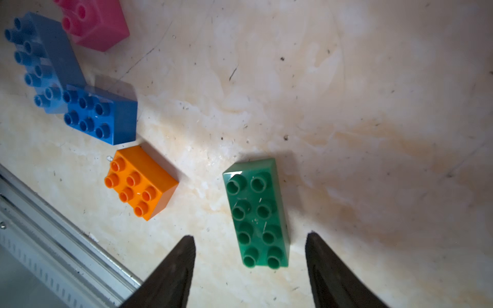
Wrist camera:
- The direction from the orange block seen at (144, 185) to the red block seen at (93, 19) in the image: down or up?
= up
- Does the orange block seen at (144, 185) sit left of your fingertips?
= Yes.
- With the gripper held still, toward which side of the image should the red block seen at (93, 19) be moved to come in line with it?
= right
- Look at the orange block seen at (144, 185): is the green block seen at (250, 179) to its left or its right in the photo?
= right
